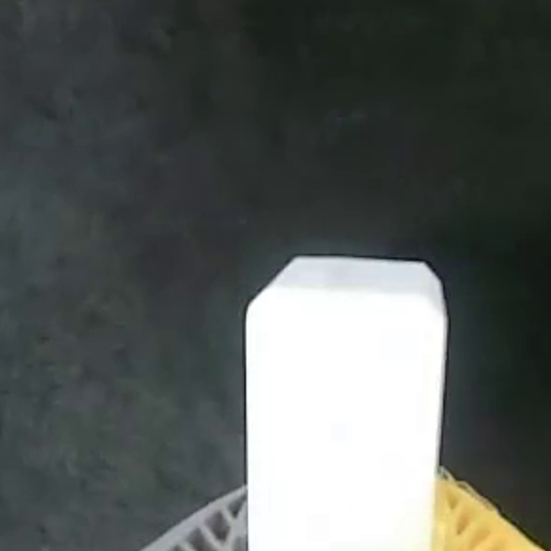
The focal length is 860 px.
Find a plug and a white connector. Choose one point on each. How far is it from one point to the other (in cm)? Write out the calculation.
Plug: at (343, 391), depth ≈ 9.8 cm
White connector: at (343, 447), depth ≈ 10.1 cm
Offset in the image plane ≈ 0.7 cm
Depth offset = 10.1 - 9.8 = 0.3 cm
Distance = √(offset in the image plane² + depth offset²) = √(0.7² + 0.3²) = 0.8 cm
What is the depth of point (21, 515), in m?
0.146
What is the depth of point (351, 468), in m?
0.101
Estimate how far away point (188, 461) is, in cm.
14.1
